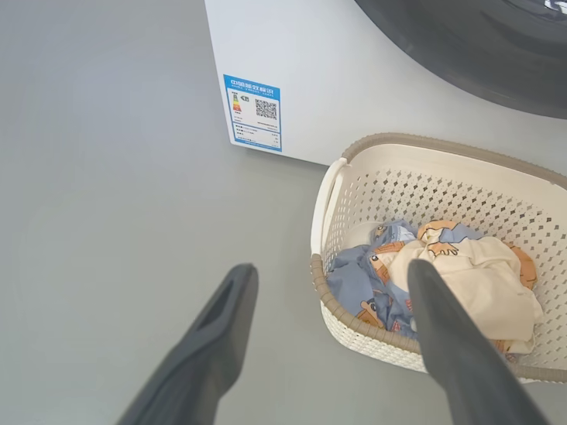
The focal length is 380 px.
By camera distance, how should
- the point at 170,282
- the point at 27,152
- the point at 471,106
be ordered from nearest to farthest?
the point at 471,106, the point at 170,282, the point at 27,152

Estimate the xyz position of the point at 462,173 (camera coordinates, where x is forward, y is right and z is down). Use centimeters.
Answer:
(40.5, 20.0, -4.4)

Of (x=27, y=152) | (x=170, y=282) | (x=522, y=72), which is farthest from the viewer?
(x=27, y=152)

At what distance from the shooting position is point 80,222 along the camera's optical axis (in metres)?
0.508

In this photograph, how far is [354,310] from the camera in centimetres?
37.7

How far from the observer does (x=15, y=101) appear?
2.016 feet

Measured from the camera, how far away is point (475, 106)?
1.188ft

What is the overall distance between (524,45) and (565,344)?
281mm

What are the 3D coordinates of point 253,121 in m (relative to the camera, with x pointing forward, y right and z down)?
(0.486, -0.036, -0.112)

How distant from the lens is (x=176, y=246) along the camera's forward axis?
48.7 centimetres

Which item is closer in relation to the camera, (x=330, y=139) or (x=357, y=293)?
(x=357, y=293)

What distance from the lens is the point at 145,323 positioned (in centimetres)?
44.2

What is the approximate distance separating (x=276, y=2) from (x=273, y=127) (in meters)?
0.164

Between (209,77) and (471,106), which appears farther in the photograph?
(209,77)

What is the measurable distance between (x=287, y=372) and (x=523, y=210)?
318mm

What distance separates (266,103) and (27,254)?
0.329 meters

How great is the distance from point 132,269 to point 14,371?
145 millimetres

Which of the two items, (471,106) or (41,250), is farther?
(41,250)

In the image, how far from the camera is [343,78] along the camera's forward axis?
385mm

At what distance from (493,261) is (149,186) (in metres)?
0.430

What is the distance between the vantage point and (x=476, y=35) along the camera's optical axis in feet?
0.895

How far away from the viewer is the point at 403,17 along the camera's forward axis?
0.282m

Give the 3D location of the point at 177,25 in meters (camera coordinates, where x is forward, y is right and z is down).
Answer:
(0.709, -0.187, -0.335)
